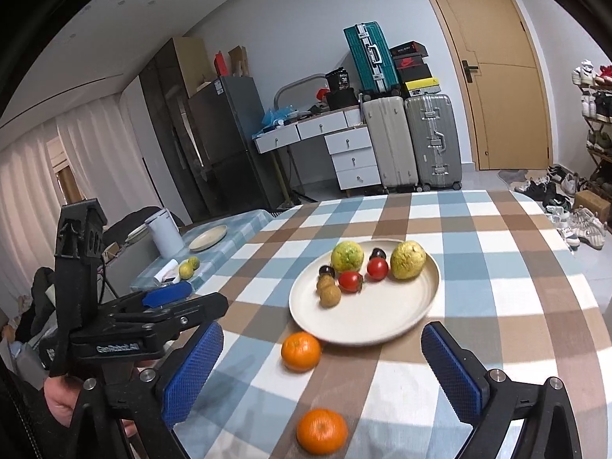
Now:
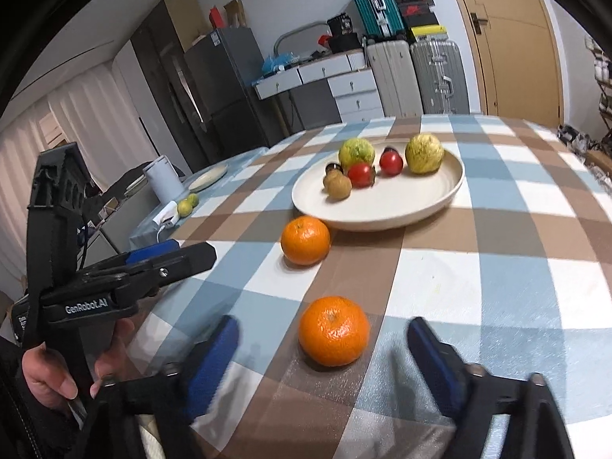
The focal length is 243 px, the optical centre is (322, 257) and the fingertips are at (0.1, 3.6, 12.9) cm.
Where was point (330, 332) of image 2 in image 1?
[318, 435]
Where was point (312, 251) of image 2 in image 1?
[306, 363]
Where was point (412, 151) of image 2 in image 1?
[396, 261]
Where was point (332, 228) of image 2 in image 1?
[322, 341]
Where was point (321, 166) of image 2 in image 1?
[315, 266]
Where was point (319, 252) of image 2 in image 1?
[312, 362]
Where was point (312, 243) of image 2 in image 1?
[306, 358]
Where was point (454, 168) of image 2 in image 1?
[433, 276]
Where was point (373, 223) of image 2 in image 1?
[356, 343]
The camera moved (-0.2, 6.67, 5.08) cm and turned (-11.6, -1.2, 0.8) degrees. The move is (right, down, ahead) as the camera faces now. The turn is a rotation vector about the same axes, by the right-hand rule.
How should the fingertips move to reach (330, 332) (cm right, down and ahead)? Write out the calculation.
Same point in image 1: (318, 435)
Lens distortion: too large to triangulate
Estimated depth ≈ 12.7 cm
Right of the camera = (x - centre x) * depth / focal length = (330 - 322) * 12.7 / 243 = 0.4 cm
Down from the camera = (y - centre y) * depth / focal length = (332 - 257) * 12.7 / 243 = 3.9 cm
Offset = (right, down, depth) - fingertips = (0.4, 3.9, 12.7) - (0.1, 3.6, 12.9) = (0.3, 0.3, -0.2) cm
Between the fingers? yes
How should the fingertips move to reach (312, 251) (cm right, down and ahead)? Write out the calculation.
Same point in image 1: (306, 363)
Lens distortion: too large to triangulate
Estimated depth ≈ 20.5 cm
Right of the camera = (x - centre x) * depth / focal length = (312 - 322) * 20.5 / 243 = -0.8 cm
Down from the camera = (y - centre y) * depth / focal length = (251 - 257) * 20.5 / 243 = -0.5 cm
Offset = (right, down, depth) - fingertips = (-0.8, -0.5, 20.5) - (0.1, 3.6, 12.9) = (-0.9, -4.1, 7.6) cm
Between the fingers? no
